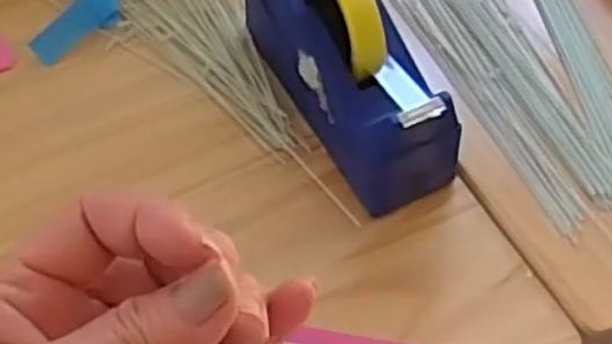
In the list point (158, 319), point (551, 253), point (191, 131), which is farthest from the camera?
point (191, 131)

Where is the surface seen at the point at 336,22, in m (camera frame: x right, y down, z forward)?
(0.021, -0.101, 0.550)

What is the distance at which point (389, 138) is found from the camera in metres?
0.522

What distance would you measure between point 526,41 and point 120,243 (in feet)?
1.575

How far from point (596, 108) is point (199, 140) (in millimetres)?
297

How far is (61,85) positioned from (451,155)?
30.7cm

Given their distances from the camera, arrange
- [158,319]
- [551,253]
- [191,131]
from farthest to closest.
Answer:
[191,131], [551,253], [158,319]

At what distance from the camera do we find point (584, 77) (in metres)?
0.626

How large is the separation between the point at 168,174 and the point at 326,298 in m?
0.154

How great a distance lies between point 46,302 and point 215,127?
0.383 metres

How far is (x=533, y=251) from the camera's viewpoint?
55.6cm

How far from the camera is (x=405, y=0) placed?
670 millimetres

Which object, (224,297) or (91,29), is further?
(91,29)

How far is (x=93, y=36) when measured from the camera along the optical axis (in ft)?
2.156

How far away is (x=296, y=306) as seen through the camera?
260 mm

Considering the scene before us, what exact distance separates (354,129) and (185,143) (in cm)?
13.8

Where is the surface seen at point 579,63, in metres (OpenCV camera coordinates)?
(0.213, -0.084, 0.635)

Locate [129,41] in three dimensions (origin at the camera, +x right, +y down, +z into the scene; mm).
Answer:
(-140, -104, 656)

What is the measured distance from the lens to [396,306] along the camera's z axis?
539 mm

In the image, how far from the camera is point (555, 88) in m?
0.622

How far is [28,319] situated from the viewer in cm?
23.6

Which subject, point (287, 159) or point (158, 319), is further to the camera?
point (287, 159)

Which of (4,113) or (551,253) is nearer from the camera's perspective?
(551,253)
